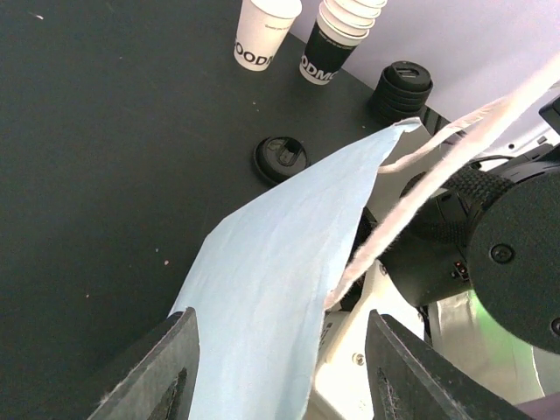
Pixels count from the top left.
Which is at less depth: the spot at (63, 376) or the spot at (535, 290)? The spot at (535, 290)
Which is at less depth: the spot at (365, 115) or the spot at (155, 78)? The spot at (155, 78)
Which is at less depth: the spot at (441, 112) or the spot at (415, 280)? The spot at (415, 280)
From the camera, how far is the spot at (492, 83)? Approximately 63.6 cm
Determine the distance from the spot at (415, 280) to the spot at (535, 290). Approximately 9.1 cm
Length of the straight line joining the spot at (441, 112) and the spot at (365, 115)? Approximately 21.3 cm
